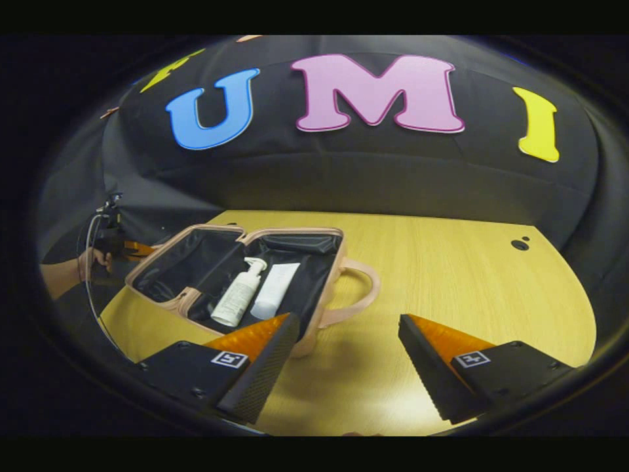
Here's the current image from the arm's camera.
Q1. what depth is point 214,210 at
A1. It's about 73.9 centimetres away.

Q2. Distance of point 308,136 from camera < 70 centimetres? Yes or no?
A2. Yes

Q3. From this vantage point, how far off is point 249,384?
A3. Roughly 5.2 centimetres from the viewpoint.

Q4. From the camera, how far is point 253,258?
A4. I'd say 39.0 centimetres.

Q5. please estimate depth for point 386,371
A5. Its depth is about 18.0 centimetres.

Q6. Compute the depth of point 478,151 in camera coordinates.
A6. Depth: 27.6 centimetres.

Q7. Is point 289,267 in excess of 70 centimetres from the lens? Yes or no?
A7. No

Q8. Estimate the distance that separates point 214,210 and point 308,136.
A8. Best guess: 53.9 centimetres.

